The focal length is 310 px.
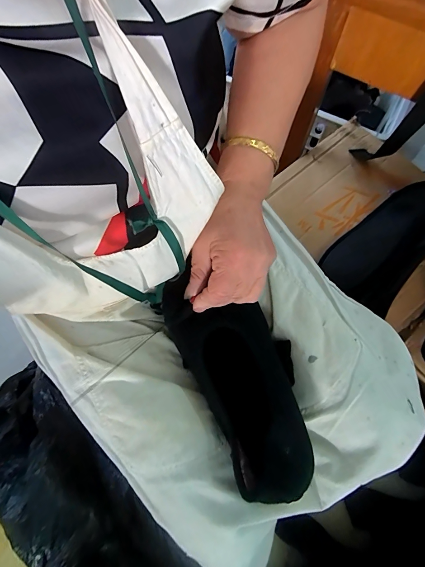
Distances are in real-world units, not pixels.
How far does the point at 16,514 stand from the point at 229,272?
0.547 meters

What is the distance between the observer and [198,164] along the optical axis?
21.5 centimetres

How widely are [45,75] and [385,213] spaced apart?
0.507m

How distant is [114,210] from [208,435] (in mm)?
235

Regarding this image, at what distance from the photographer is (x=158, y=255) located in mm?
279

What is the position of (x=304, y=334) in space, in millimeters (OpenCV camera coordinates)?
(101, 56, 335)

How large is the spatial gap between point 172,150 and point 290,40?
0.187 metres

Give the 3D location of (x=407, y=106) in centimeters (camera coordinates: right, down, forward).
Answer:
(45.7, -41.4, 71.9)

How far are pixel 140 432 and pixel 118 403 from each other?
0.038 metres

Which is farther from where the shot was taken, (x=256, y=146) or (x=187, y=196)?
(x=256, y=146)

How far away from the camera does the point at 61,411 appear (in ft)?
1.565

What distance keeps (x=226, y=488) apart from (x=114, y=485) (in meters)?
0.235

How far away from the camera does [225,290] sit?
0.268 m

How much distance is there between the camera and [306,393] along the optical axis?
332mm

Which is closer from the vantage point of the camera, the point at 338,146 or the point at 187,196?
the point at 187,196

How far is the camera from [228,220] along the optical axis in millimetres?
274

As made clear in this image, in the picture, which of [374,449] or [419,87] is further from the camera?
[419,87]

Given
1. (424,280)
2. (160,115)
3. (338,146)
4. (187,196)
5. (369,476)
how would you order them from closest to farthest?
(160,115)
(187,196)
(369,476)
(424,280)
(338,146)

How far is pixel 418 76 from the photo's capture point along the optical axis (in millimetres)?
403

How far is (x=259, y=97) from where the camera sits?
28.7 cm

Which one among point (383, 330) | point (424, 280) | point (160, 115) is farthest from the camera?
point (424, 280)

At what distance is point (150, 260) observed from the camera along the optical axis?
11.11 inches

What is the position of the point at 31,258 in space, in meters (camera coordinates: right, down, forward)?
(-0.131, -0.018, 0.222)
